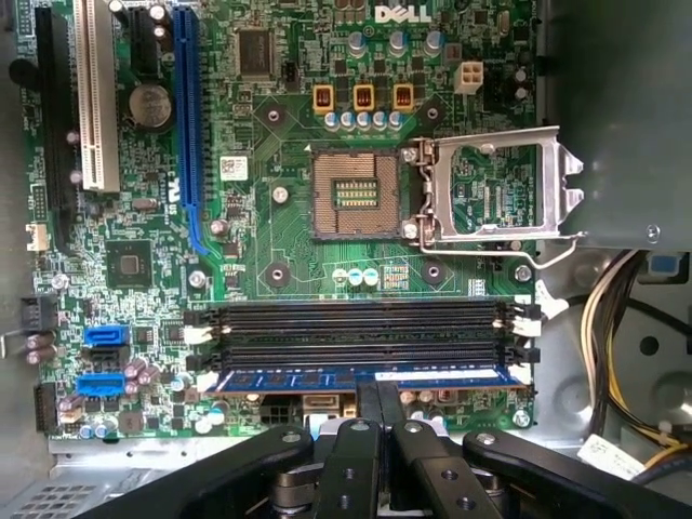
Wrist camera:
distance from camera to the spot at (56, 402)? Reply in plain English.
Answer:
The z-distance from the camera to the spot at (56, 402) is 21.0 cm.
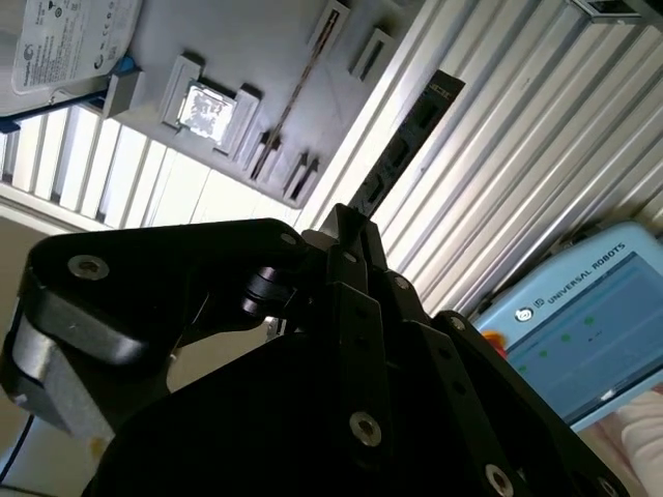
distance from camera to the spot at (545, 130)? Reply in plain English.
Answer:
The z-distance from the camera to the spot at (545, 130) is 33.6 cm.
